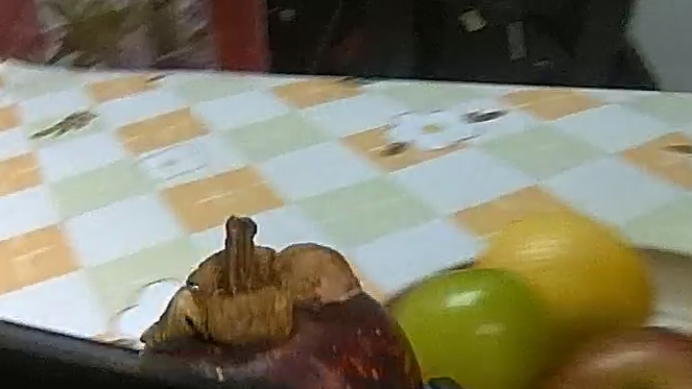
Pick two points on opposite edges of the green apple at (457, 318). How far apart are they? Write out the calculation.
True span ≈ 4.3 cm
Edges: (406, 291), (544, 366)
Span in the image = √((544 − 406)² + (366 − 291)²) = 157 px
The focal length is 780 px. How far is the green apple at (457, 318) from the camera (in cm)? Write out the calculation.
Distance from the camera = focal length × true span / span in the image = 780 × 4.3 / 157 = 21.4 cm
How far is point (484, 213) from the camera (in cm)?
36.6
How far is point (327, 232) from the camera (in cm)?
37.3
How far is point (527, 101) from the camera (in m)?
0.472
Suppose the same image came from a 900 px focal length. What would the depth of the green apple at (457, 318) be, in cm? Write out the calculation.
Distance from the camera = focal length × true span / span in the image = 900 × 4.3 / 157 = 24.6 cm
